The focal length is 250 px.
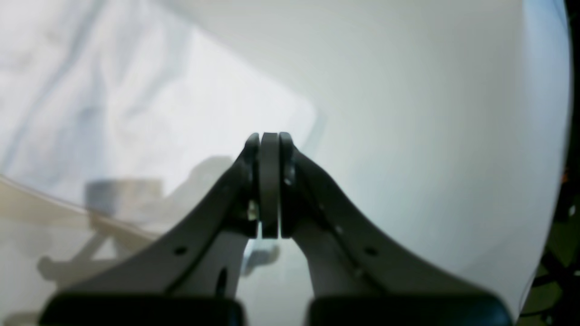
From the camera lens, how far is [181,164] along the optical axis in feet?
0.652

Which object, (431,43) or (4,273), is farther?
(431,43)

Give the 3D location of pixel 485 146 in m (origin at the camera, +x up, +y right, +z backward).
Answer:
(0.022, 0.254, -0.322)

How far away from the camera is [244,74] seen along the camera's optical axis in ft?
0.706

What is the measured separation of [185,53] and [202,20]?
0.102 ft

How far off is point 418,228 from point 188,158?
254 mm

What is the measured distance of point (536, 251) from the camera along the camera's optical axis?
0.358 metres

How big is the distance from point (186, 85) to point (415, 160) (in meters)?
0.248

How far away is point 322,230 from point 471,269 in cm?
34.2

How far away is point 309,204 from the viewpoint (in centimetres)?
7.9

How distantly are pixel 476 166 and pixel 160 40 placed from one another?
374 millimetres

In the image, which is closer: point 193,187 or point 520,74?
point 193,187

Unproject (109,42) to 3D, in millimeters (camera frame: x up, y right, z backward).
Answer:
(89, -133, -181)

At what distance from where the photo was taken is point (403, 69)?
0.906 ft

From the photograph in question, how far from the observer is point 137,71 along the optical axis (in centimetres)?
18.7

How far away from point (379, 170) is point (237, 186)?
0.215m

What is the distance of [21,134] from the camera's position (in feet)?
0.526

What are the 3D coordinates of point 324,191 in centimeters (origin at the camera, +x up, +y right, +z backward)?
(-0.9, 1.1, -8.2)

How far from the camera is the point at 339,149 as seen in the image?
0.251 m

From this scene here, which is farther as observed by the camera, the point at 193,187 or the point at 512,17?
the point at 512,17

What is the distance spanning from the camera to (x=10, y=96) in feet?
0.521
